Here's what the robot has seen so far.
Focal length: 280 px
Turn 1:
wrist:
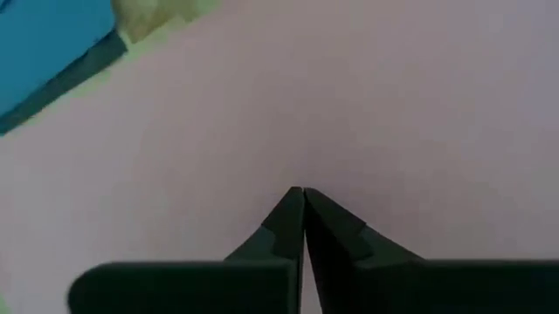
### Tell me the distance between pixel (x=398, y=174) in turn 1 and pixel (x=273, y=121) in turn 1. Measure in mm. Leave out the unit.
50

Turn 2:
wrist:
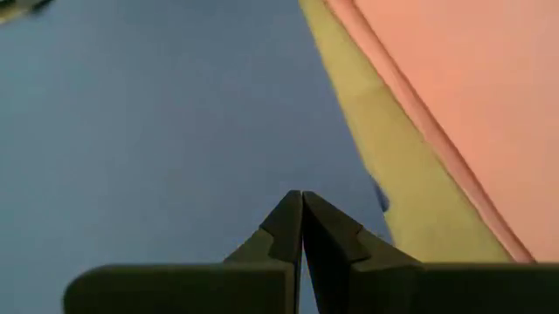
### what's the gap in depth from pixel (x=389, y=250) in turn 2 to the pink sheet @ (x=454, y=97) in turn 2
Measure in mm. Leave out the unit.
71

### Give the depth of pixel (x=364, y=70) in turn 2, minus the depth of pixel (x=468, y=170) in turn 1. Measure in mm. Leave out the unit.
46

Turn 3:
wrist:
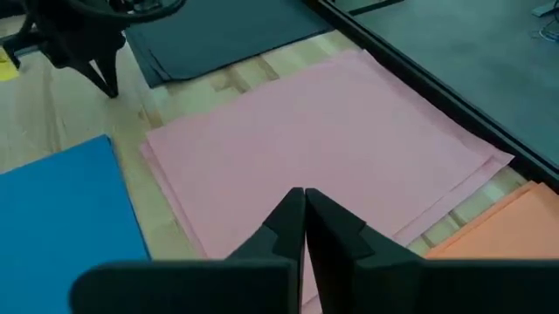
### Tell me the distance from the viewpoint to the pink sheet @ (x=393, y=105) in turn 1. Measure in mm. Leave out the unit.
104

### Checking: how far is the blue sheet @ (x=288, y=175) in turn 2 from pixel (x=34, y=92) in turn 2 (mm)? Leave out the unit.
183

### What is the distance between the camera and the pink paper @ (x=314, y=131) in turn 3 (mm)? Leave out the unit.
328

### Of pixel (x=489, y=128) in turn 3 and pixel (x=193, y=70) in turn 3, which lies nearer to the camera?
pixel (x=489, y=128) in turn 3

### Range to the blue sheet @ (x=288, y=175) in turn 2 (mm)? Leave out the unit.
144

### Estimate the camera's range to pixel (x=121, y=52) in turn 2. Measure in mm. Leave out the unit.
181

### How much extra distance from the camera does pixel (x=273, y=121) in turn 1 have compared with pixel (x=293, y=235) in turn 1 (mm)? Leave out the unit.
41

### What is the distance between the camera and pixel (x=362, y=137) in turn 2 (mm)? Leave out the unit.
140

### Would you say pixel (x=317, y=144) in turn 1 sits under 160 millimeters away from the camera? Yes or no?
yes

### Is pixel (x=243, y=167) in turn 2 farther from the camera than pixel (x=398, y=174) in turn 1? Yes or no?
yes

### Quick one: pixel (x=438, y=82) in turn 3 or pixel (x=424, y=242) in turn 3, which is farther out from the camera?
pixel (x=438, y=82) in turn 3

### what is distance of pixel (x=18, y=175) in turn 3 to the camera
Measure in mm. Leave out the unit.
285

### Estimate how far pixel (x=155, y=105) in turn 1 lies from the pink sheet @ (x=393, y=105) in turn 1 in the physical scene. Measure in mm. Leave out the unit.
92

